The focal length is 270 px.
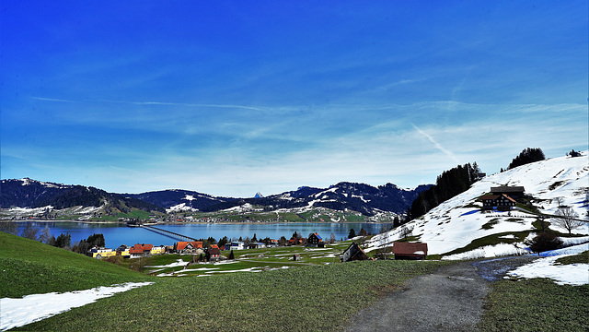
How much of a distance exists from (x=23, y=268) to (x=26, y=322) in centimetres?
1149

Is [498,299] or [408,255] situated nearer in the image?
[498,299]

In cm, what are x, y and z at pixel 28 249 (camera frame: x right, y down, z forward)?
(-3114, 977, 3206)

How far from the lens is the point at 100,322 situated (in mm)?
13023

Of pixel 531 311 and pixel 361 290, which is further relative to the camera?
pixel 361 290

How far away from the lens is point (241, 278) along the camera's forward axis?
25.3 meters

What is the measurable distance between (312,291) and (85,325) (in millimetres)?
12807

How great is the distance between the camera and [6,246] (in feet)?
99.6

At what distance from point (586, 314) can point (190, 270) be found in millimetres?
77515

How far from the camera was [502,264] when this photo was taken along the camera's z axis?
30641 mm

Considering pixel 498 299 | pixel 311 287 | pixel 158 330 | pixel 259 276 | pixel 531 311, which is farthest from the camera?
pixel 259 276

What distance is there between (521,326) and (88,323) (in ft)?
65.4

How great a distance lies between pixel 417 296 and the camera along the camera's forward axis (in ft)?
59.6

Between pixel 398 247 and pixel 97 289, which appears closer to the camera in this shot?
pixel 97 289

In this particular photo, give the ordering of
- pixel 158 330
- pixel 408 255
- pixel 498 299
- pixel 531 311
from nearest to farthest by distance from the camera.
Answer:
1. pixel 158 330
2. pixel 531 311
3. pixel 498 299
4. pixel 408 255

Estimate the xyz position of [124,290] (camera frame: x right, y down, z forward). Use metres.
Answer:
(-12.90, 9.47, 20.77)

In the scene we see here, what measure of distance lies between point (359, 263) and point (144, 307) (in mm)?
23753

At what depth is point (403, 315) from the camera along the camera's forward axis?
568 inches

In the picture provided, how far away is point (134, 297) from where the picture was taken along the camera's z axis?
17.9 meters

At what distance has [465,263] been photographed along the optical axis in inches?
1383

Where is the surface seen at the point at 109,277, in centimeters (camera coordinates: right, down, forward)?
(-1721, 1029, 2538)

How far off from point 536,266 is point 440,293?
15.3 meters

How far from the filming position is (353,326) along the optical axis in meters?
12.9
